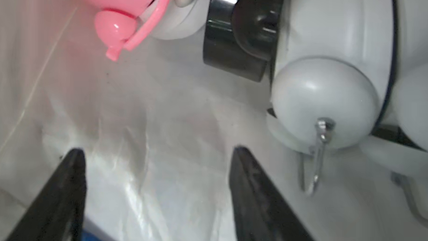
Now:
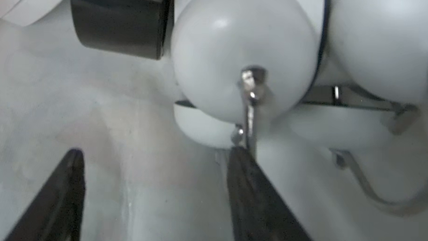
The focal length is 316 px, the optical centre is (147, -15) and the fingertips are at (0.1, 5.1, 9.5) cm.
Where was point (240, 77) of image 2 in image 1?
[316, 123]
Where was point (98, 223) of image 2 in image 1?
[211, 182]
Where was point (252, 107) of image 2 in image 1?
[321, 143]
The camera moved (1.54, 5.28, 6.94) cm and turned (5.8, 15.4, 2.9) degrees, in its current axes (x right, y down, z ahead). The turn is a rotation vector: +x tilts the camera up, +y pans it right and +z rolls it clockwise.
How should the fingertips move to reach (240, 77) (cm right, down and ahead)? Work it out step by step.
Same point in image 1: (316, 123)
Lens distortion: small, but non-square pixels can throw off triangulation
Depth ≈ 10.4 cm
Right of the camera ≈ 3.1 cm
Down from the camera ≈ 2.8 cm
Offset = (right, down, depth) − fingertips = (3.1, 2.8, 10.4) − (0.1, 5.1, 9.5) = (3.0, -2.3, 0.9) cm
Between the fingers? no
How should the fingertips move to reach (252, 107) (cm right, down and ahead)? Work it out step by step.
Same point in image 1: (321, 143)
Lens distortion: small, but non-square pixels can throw off triangulation
Depth ≈ 10.2 cm
Right of the camera ≈ 3.4 cm
Down from the camera ≈ 3.7 cm
Offset = (right, down, depth) − fingertips = (3.4, 3.7, 10.2) − (0.1, 5.1, 9.5) = (3.3, -1.4, 0.7) cm
Between the fingers? maybe
